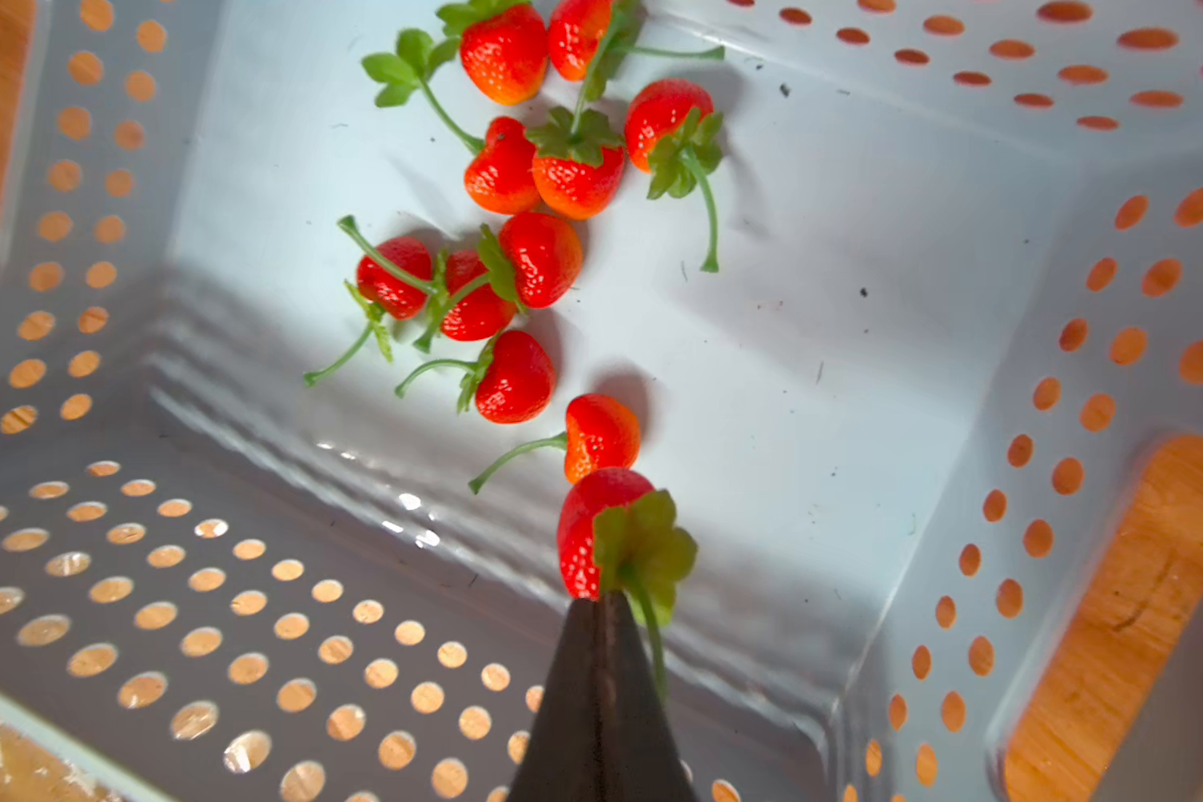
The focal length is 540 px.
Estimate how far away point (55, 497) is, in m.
0.166
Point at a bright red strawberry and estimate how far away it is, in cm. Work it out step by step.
Pixel: (501, 185)
Opposite edges: (467, 169), (530, 163)
Apparent span = sqrt((530 - 467)**2 + (169 - 163)**2) = 63 px
Actual span ~ 1.9 cm
Depth = focal length * actual span / apparent span = 540 * 1.9 / 63 = 16.3 cm
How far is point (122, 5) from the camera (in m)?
0.157
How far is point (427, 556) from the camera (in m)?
0.191
